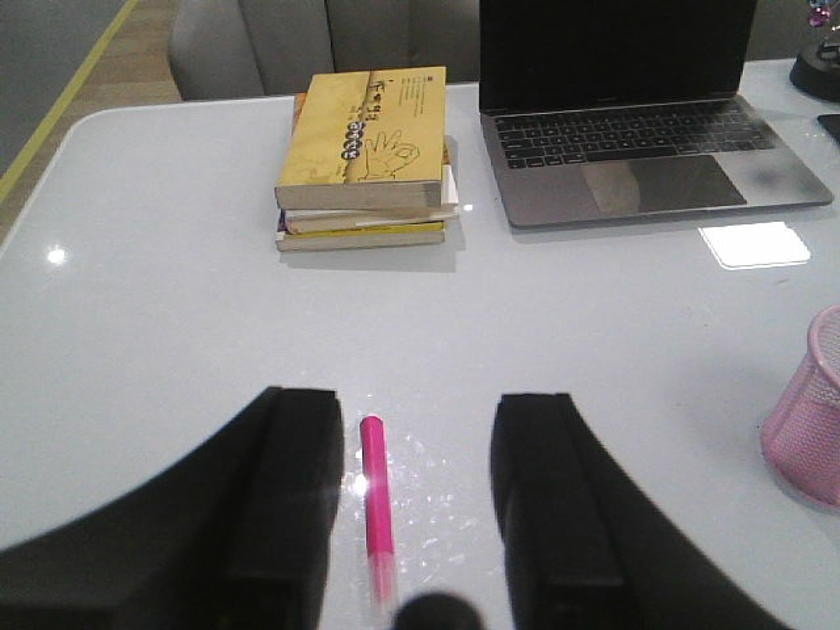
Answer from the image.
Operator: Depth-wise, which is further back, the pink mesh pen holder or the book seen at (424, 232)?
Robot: the book
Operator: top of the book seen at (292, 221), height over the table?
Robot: 1.4 inches
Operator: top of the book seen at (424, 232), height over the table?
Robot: 0.6 inches
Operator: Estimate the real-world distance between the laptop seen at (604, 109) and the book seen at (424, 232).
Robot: 11.7 inches
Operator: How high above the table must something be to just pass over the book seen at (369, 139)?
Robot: 2.7 inches
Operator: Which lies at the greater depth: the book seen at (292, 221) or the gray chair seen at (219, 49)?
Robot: the gray chair
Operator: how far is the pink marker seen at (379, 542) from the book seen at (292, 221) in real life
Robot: 11.8 inches
